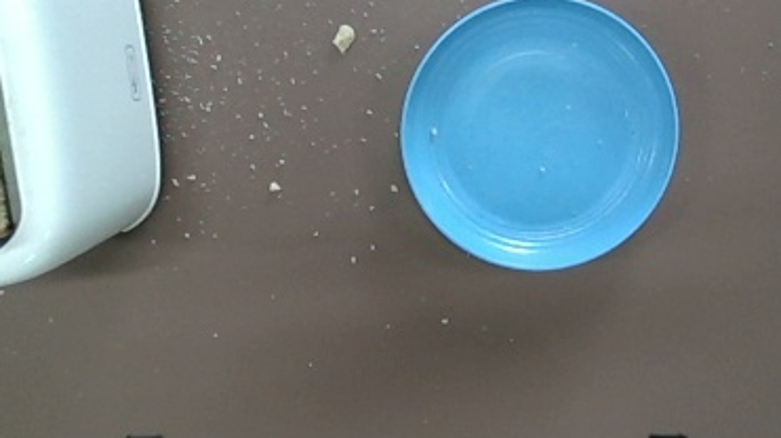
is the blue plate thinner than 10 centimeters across No.
